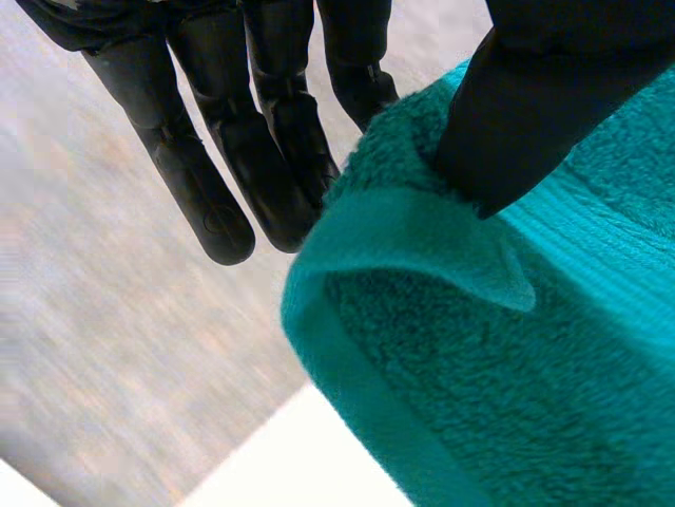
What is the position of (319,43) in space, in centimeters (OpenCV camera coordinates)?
(-2.7, -30.0, 58.0)

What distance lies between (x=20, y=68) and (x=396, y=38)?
1.592ft

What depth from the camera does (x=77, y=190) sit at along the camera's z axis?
494 millimetres

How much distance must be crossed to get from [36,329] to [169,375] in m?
0.163

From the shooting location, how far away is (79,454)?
51.1 cm

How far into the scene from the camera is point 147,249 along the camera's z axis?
52.2cm

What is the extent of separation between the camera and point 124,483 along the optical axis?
0.530 metres

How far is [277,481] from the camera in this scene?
17.91 inches

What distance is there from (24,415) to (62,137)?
33.4 cm

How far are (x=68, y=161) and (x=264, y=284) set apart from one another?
0.919ft

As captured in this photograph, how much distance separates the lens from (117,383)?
520 millimetres

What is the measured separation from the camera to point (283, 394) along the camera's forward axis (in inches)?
23.26

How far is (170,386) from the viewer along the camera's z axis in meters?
0.541

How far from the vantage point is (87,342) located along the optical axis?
0.506 meters

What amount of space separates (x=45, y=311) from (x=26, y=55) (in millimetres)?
296

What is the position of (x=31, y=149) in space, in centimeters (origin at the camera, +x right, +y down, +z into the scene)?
(-35.7, -12.5, 47.6)

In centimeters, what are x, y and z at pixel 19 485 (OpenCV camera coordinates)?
(-36.0, 25.8, 46.5)

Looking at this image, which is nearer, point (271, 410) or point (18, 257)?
point (18, 257)

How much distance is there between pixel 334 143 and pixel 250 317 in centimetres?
27.4
